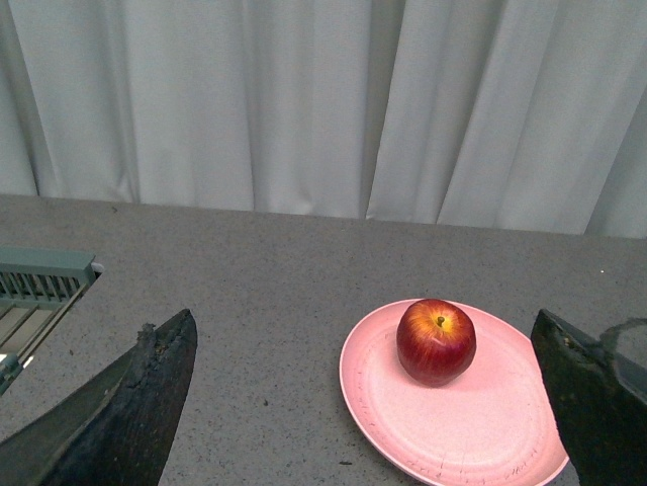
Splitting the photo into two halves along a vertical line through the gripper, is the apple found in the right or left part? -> right
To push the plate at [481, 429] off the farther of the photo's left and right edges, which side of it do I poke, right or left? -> right
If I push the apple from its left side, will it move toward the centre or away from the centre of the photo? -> away from the centre
